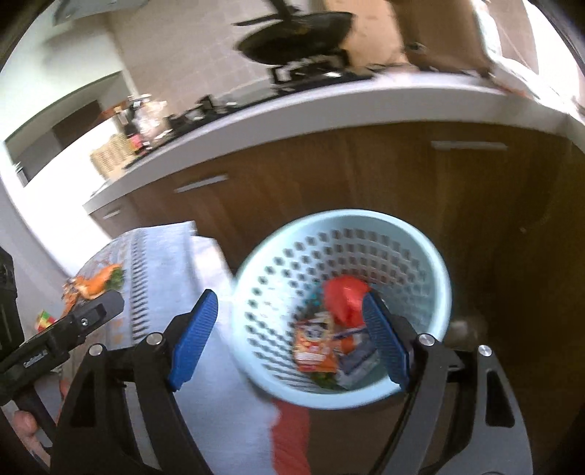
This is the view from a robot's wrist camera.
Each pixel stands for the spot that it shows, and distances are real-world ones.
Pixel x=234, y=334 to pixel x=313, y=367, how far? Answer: Somewhere around 175 mm.
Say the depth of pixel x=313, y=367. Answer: Maybe 331 mm.
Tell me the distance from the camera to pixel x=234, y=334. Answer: It's roughly 237 mm from the lens.
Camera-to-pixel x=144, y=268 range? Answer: It's roughly 300 mm from the lens.
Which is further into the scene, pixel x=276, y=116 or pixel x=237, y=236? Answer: Pixel x=237, y=236, I'd say.
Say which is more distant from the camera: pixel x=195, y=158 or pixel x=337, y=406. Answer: Pixel x=195, y=158 is further.
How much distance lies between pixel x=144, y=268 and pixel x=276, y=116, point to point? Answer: Around 306 mm, point to point.
